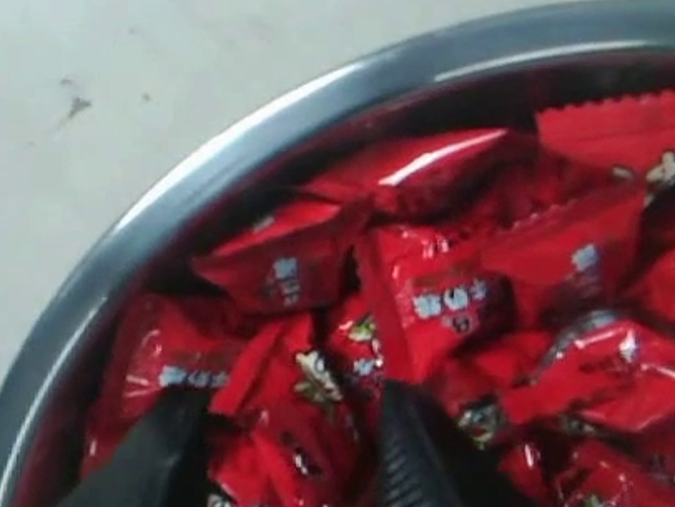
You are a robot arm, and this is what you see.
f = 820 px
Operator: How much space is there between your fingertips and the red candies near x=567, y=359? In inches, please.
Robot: 2.1 inches
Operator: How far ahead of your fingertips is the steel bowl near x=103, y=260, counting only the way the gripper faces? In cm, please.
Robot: 2.4 centimetres
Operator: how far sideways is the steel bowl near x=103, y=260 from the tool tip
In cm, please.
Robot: left 3.1 centimetres
